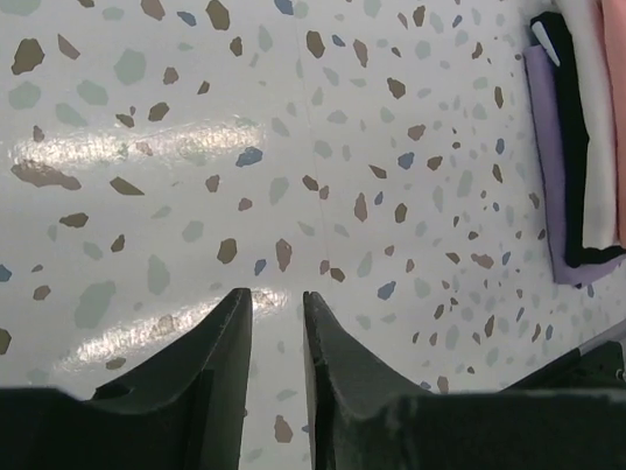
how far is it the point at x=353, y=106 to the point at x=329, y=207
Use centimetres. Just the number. 7.7
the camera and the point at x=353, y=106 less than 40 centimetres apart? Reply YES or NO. YES
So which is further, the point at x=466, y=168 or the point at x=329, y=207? point at x=466, y=168
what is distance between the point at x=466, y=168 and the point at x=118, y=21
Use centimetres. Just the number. 29.1
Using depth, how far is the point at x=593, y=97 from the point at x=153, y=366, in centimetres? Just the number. 44.1
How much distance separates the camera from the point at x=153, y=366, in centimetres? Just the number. 8.5
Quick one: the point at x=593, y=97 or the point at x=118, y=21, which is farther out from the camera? point at x=593, y=97
